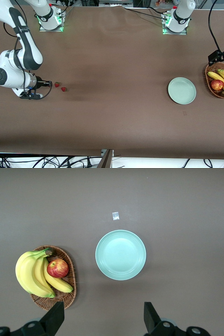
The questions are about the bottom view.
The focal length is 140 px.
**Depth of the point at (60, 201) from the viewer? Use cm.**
Looks like 54.5 centimeters.

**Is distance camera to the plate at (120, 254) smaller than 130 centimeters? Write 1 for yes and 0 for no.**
1

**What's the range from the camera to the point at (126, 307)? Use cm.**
About 57.3 centimeters.

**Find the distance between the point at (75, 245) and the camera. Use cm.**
The camera is 56.0 centimeters from the point at (75, 245).

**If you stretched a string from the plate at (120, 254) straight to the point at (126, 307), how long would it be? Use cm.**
That's roughly 22.6 centimeters.

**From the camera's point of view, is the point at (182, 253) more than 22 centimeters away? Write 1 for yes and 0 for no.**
1

